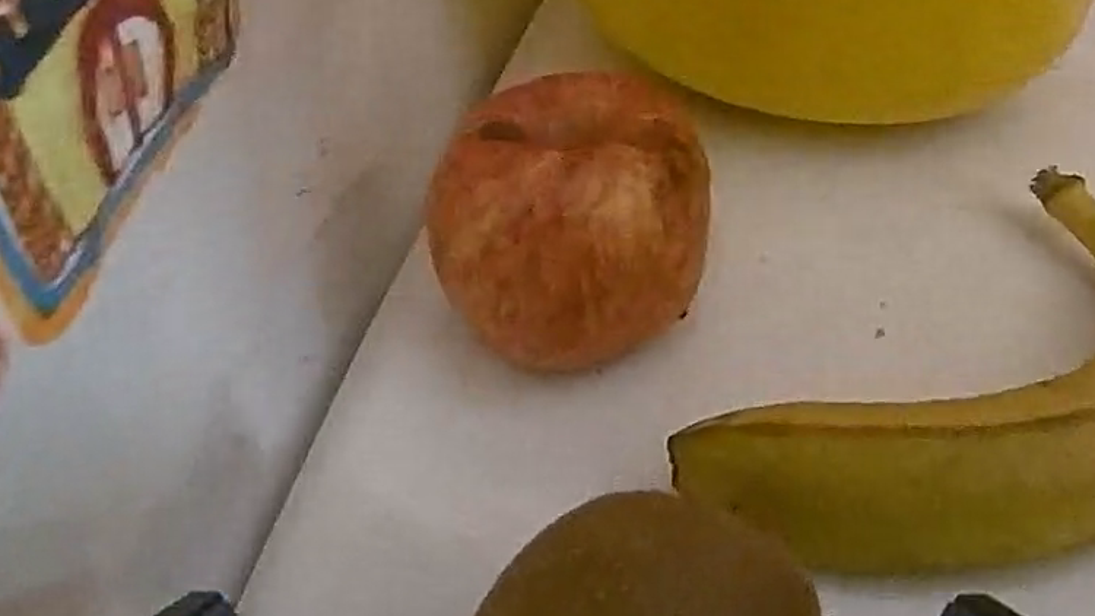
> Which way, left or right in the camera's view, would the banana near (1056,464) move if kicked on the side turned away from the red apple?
Left
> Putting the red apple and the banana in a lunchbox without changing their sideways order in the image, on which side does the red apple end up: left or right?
Left
